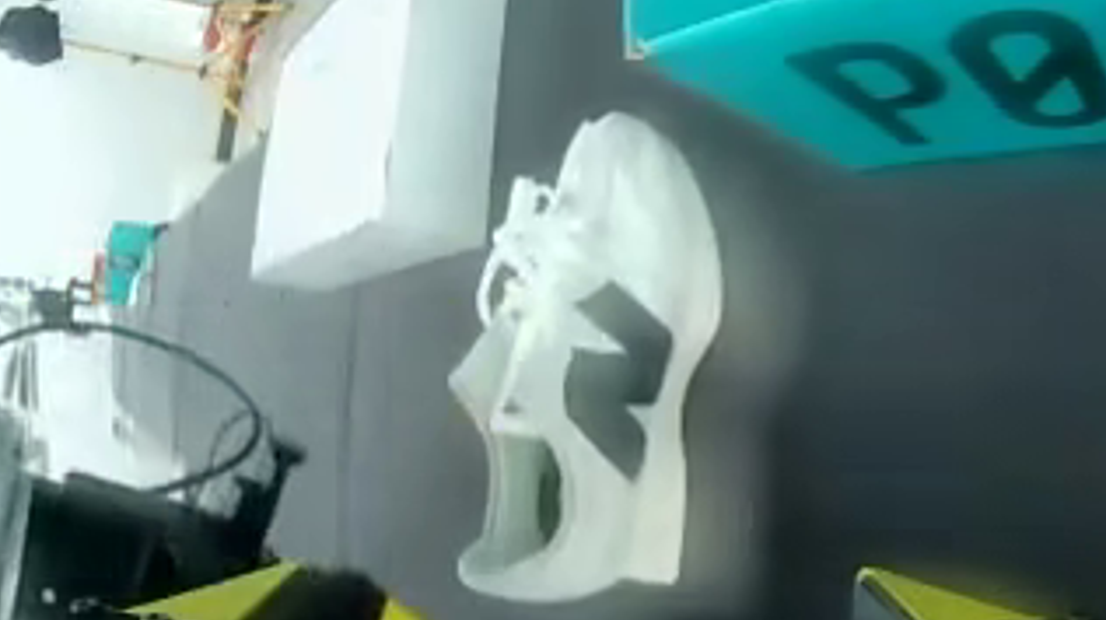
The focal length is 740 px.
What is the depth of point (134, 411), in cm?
245.2
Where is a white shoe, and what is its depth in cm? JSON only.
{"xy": [603, 285], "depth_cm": 40.1}
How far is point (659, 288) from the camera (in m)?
0.403
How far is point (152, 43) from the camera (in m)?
4.033
